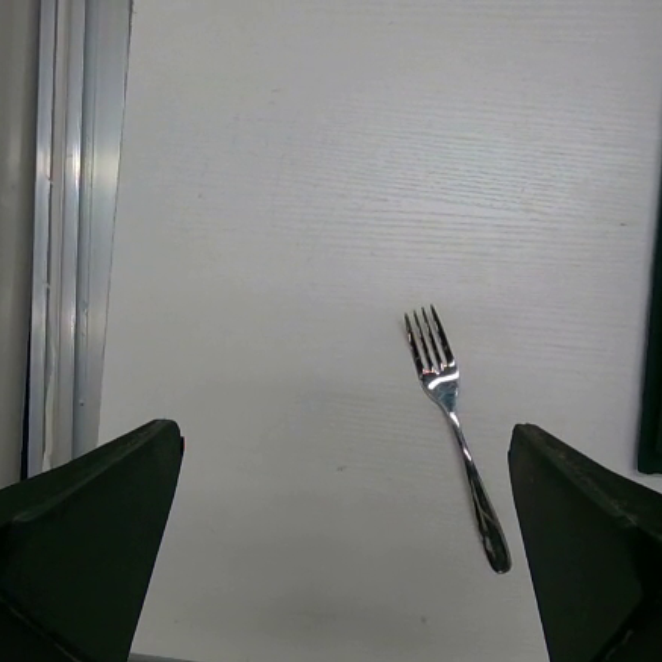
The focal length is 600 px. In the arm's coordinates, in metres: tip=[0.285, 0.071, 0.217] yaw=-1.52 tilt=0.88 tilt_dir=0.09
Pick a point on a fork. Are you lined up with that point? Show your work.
Fork: pixel (432, 355)
Where the gripper would land if it went straight down: (375, 395)
Error right in the image: about 0.034 m
Error up in the image: about 0.023 m
Image right, in the arm's axes = (cos(yaw), sin(yaw)) = (cos(-1.52), sin(-1.52)) = (0.051, -0.999)
Image up, in the arm's axes = (-sin(yaw), cos(yaw)) = (0.999, 0.051)
Move = error right * image right + error up * image up = 0.034 * (0.051, -0.999) + 0.023 * (0.999, 0.051) = (0.025, -0.033) m
Target = tip + move = (0.285, 0.071) + (0.025, -0.033) = (0.310, 0.038) m
Distance to move = sqrt(0.025^2 + (-0.033)^2) = 0.041 m
Lined up (within 0.02 m)? 0.041 >= 0.02, so no
